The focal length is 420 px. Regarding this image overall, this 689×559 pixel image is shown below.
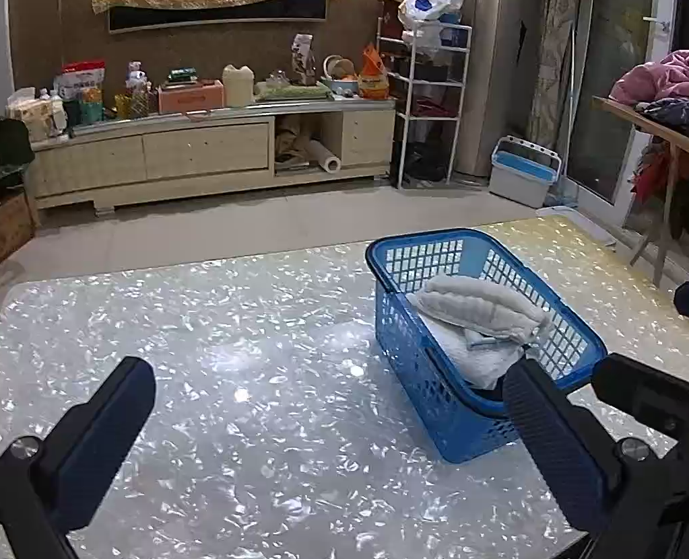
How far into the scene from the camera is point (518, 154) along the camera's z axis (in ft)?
6.67

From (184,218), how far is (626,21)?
248.1 centimetres

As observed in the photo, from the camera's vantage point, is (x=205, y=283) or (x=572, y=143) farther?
(x=572, y=143)

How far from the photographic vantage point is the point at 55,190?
56.16 inches

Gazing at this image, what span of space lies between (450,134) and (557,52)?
0.78 m

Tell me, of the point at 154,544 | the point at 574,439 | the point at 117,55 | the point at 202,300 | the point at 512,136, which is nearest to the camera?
the point at 574,439

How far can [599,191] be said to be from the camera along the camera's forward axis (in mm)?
1976

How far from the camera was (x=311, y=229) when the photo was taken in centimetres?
164.0

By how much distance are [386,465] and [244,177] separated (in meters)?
1.58

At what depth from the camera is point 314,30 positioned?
1760 mm

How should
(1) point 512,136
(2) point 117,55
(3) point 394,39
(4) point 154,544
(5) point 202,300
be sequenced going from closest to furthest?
1. (4) point 154,544
2. (5) point 202,300
3. (2) point 117,55
4. (3) point 394,39
5. (1) point 512,136

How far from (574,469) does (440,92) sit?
2.08 m

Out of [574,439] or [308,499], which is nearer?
[574,439]

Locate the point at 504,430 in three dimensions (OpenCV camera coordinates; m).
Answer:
(0.152, 0.147, 0.356)

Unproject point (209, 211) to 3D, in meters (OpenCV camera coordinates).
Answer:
(-0.579, -0.285, 1.682)

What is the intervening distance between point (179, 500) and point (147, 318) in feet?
0.93

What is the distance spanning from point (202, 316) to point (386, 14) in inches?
73.87

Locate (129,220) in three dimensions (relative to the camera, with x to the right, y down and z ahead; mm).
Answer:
(-911, -233, 1570)

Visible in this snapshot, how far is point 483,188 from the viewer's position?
6.938ft

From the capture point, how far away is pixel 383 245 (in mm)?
489

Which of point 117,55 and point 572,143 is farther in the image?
point 572,143

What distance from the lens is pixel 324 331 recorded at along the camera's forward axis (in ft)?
1.82

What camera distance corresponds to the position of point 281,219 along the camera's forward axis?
5.499 feet
